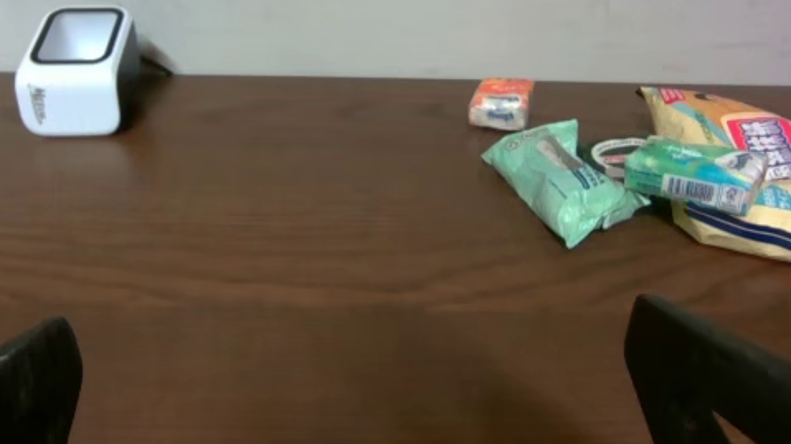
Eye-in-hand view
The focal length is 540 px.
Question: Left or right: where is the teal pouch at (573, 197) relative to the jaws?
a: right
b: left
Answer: a: right

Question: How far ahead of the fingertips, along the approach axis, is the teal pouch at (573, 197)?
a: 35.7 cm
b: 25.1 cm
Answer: b: 25.1 cm

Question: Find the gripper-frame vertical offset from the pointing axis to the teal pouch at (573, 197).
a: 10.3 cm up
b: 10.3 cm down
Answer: b: 10.3 cm down

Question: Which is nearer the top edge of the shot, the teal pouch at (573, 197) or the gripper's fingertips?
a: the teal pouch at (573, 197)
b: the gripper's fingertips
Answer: a: the teal pouch at (573, 197)

